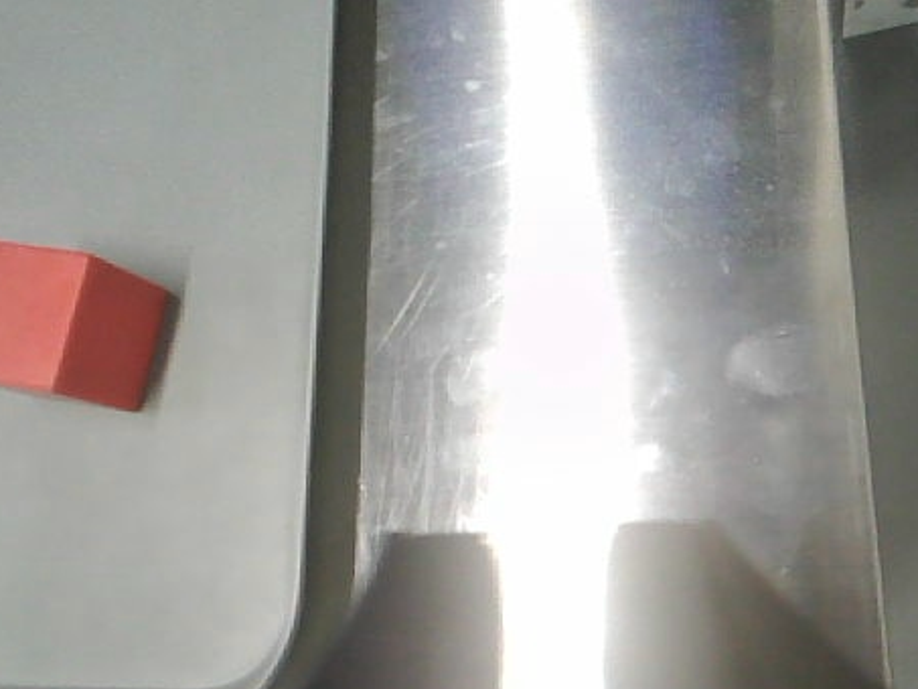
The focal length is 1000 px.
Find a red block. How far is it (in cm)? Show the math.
Position in the image: (43, 319)
Edges: (40, 389), (67, 250)
Size in pixels = sqrt((67 - 40)**2 + (389 - 250)**2) = 142 px
Real size ~ 3.5 cm
Distance = focal length * real size / size in pixels = 1000 * 3.5 / 142 = 24.6 cm
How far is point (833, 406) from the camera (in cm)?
24.6
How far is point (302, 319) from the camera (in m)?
0.28
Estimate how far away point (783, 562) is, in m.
0.24
